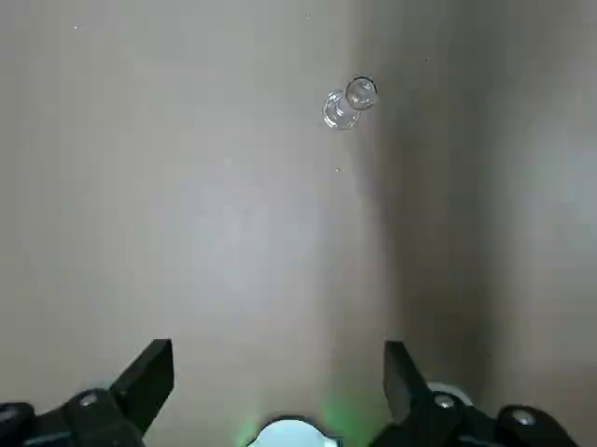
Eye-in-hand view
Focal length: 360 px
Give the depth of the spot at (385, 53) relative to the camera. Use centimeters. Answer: Roughly 55.0 centimeters.
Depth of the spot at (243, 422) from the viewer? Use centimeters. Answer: It's roughly 72.8 centimeters from the lens.
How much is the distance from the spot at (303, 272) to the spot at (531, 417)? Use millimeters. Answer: 558 millimeters
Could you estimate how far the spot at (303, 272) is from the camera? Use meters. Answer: It's about 0.643 meters away.
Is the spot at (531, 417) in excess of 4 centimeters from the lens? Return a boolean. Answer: True
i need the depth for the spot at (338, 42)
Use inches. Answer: About 21.6 inches from the camera.
